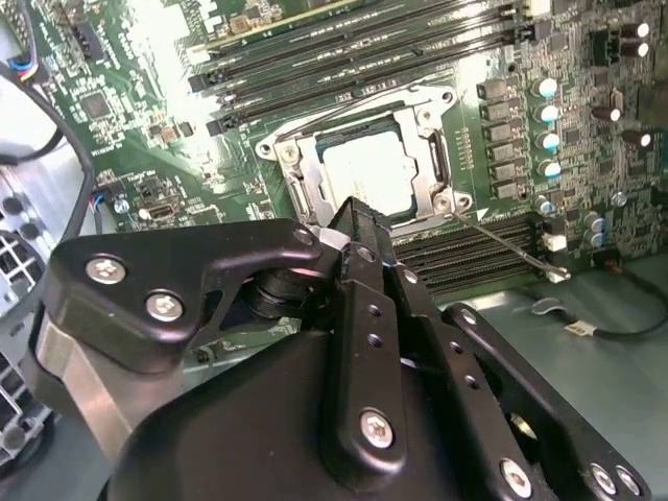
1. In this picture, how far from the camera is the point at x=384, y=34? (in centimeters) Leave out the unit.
18.9
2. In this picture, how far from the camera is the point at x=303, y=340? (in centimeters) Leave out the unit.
8.7
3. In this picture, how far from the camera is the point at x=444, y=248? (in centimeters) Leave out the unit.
23.8
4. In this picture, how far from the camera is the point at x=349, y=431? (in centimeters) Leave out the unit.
6.2
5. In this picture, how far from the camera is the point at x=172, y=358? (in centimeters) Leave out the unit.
7.0
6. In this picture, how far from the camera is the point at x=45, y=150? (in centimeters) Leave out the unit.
22.1
